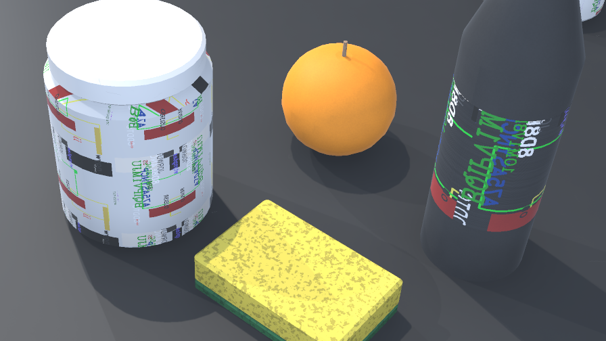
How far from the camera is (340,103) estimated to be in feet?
1.809

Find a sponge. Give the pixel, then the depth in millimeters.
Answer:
(295, 280), 481 millimeters

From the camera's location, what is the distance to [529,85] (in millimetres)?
433

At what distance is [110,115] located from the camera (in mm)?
458

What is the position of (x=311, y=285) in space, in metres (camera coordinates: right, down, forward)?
(0.004, 0.059, 0.479)

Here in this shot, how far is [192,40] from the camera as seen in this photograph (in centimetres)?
47.9

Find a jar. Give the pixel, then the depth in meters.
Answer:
[131, 120], 0.459 meters

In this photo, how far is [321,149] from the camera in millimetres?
574

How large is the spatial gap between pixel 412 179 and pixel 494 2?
0.174 metres

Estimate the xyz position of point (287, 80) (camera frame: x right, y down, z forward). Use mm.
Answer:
(-9, -55, 574)

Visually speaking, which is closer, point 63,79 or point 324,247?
point 63,79

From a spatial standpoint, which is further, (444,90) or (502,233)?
(444,90)

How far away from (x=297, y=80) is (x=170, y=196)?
115mm

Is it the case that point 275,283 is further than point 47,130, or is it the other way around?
point 47,130

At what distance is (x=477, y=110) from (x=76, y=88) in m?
0.196

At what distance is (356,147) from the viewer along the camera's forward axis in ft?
1.872

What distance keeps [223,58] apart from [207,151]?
171 millimetres

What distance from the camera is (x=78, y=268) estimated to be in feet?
1.677

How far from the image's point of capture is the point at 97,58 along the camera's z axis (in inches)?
18.17
